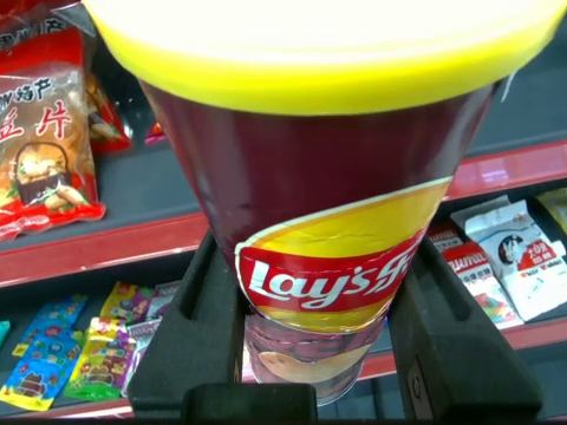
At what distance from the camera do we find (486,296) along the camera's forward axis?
68.4 centimetres

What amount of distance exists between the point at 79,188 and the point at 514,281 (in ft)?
2.363

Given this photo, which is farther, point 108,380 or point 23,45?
point 108,380

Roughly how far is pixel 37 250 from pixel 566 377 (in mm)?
1172

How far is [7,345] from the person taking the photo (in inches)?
31.65

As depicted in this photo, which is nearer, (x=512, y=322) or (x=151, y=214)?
(x=151, y=214)

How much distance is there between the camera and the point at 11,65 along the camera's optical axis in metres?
0.467

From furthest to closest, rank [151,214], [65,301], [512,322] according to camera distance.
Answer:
[65,301]
[512,322]
[151,214]

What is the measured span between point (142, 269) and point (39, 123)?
497mm

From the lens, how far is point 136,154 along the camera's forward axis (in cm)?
50.8

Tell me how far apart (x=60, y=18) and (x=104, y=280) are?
56.7 cm

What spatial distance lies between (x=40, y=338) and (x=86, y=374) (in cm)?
15.7

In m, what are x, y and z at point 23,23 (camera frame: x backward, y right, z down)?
(-0.507, -0.343, -0.250)

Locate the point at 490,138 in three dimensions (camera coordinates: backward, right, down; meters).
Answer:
(-0.385, 0.208, -0.074)

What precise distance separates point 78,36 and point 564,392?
48.63 inches

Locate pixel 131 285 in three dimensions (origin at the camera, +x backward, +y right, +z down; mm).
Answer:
(-865, -341, 164)

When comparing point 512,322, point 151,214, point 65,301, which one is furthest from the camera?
point 65,301

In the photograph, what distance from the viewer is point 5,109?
0.448 meters

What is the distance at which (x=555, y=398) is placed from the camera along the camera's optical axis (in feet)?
3.002

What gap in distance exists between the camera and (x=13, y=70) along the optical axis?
46.2 centimetres

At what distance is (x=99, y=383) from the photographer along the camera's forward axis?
69.2 cm

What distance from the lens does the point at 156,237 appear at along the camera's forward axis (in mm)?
391
